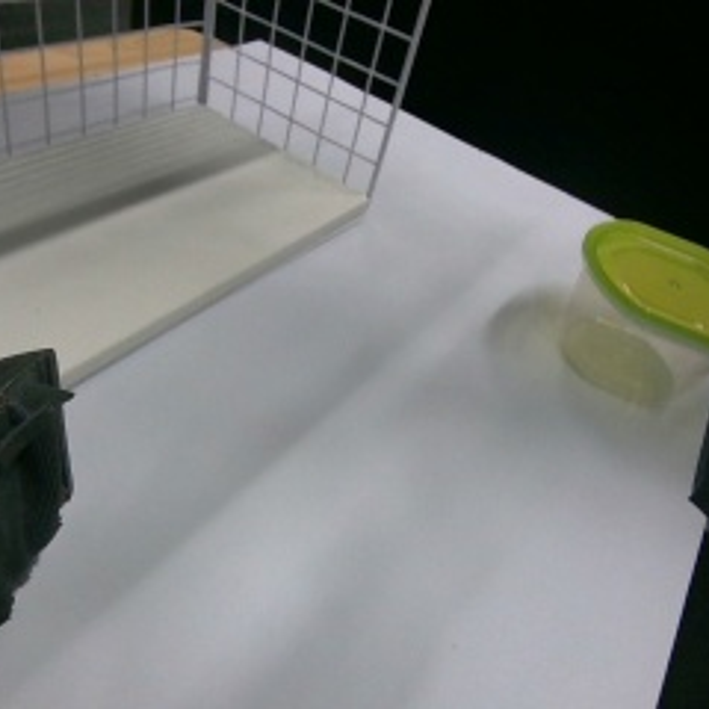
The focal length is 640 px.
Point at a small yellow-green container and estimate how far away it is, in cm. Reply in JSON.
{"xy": [669, 314], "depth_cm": 32.5}
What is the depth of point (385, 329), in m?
0.351
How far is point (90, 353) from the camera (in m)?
0.273
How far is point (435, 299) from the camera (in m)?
0.381
